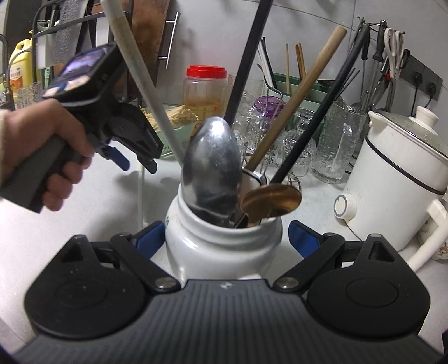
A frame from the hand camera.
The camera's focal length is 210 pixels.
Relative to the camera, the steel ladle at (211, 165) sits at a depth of 8.8 cm.
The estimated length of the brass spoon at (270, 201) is 2.7 cm.
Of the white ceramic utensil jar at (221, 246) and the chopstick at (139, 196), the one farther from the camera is the chopstick.
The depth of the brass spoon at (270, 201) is 8.8 cm.
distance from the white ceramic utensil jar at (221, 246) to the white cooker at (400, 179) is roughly 24.3 cm
